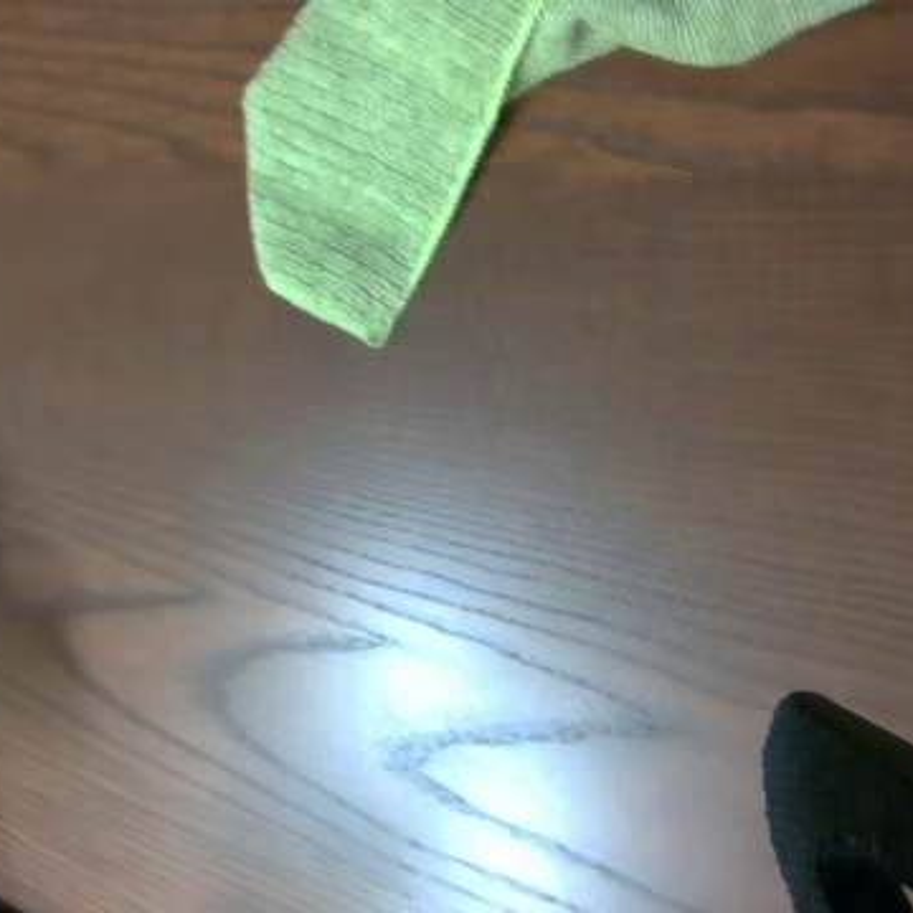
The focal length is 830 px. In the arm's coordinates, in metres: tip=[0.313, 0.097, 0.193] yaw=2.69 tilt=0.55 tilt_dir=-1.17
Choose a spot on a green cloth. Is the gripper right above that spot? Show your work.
Green cloth: pixel (386, 79)
Spot straight below the gripper: (615, 514)
Gap right in the picture ~ -0.076 m
Gap up in the picture ~ 0.148 m
Picture right, in the arm's axes = (cos(yaw), sin(yaw)) = (cos(2.69), sin(2.69)) = (-0.900, 0.436)
Picture up, in the arm's axes = (-sin(yaw), cos(yaw)) = (-0.436, -0.900)
Move = gap right * picture right + gap up * picture up = -0.076 * (-0.900, 0.436) + 0.148 * (-0.436, -0.900) = (0.004, -0.166) m
New position = tip + move = (0.313, 0.097) + (0.004, -0.166) = (0.317, -0.069) m
Length of the move = sqrt(0.004**2 + (-0.166)**2) = 0.166 m
Lined up (within 0.02 m)? 0.166 >= 0.02, so no
